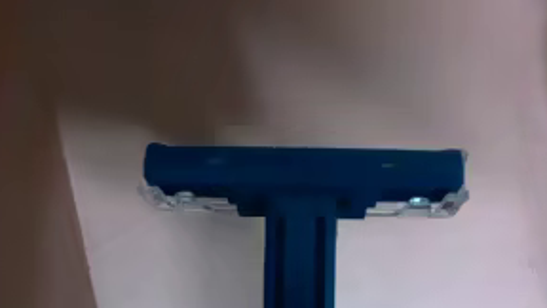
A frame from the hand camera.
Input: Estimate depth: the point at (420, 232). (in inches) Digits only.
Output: 6.1
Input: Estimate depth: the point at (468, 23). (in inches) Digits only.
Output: 5.9
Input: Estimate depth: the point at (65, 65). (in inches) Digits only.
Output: 5.6
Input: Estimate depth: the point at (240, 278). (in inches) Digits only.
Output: 6.0
